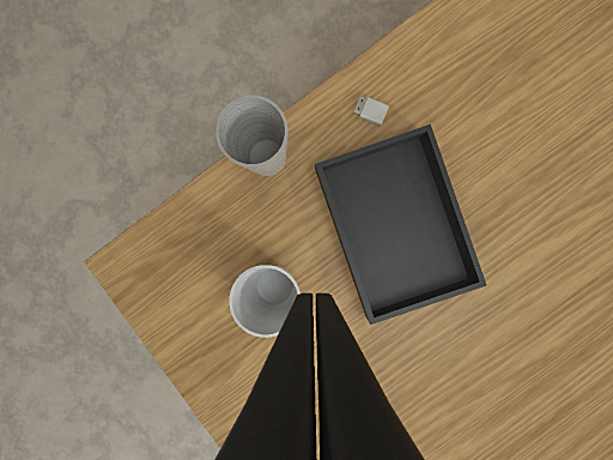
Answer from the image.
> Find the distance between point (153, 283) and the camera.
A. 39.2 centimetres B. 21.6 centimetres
A.
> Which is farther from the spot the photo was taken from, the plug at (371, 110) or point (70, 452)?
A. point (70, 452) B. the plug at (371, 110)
A.
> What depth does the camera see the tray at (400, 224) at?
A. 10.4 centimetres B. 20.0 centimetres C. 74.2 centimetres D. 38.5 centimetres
D.
